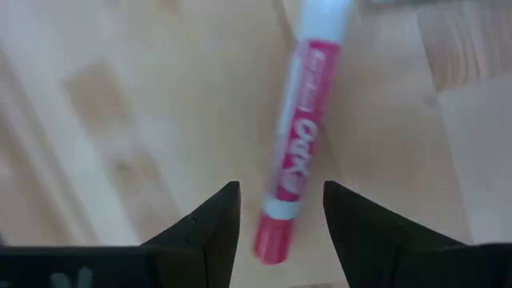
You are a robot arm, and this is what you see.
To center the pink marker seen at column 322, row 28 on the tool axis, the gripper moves one centimetre to the right and six centimetres up.
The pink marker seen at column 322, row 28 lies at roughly nine centimetres from the camera.
